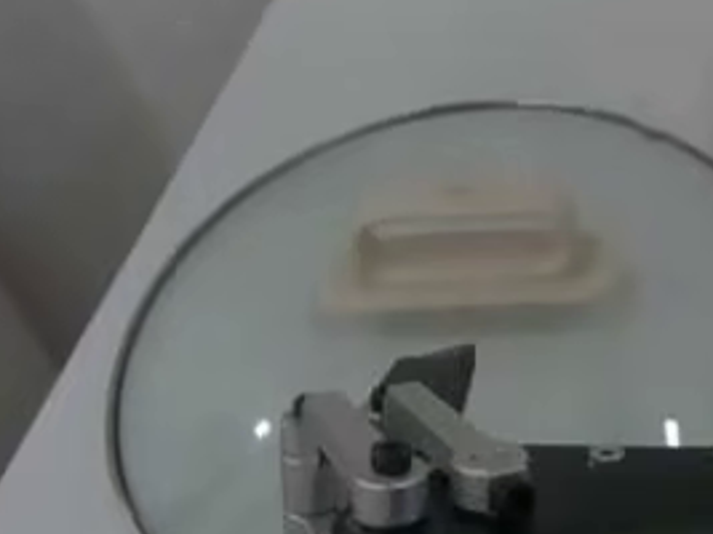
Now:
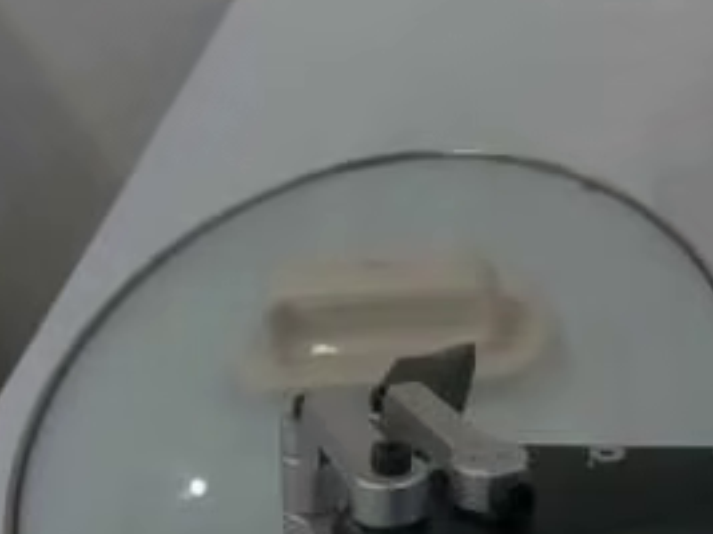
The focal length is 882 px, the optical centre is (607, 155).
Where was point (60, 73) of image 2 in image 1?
[120, 39]
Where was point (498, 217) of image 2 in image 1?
[562, 162]
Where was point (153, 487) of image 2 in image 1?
[246, 402]
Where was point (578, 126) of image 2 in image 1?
[636, 79]
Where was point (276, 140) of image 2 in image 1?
[343, 91]
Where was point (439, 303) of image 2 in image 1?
[519, 229]
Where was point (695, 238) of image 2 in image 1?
out of view
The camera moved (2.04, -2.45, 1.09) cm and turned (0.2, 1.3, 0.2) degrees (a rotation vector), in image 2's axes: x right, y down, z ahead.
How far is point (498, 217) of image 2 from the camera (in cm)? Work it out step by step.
Same point in image 1: (562, 162)
Lens distortion: small
Without the rotation = (562, 162) rotated by (-0.2, -1.3, -0.2) degrees = (542, 165)
Parallax in y = 165 − 217 = -52 px
Pixels from centre = 165 − 155 = 10 px
Depth = (focal length × move down − pixels from centre × move ahead) / parallax = (882 × (-2.45) − 10 × 1.09) / (-52) = (-2160.9 − 10.9) / (-52) = -2171.8 / (-52) = 41.8 cm
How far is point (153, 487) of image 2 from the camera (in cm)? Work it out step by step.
Same point in image 1: (246, 402)
Lens distortion: small
Without the rotation = (246, 402) rotated by (-0.2, -1.3, -0.2) degrees = (223, 409)
Parallax in y = 409 − 487 = -78 px
Pixels from centre = 409 − 155 = 254 px
Depth = (focal length × move down − pixels from centre × move ahead) / parallax = (882 × (-2.45) − 254 × 1.09) / (-78) = (-2160.9 − 276.86) / (-78) = -2437.76 / (-78) = 31.3 cm
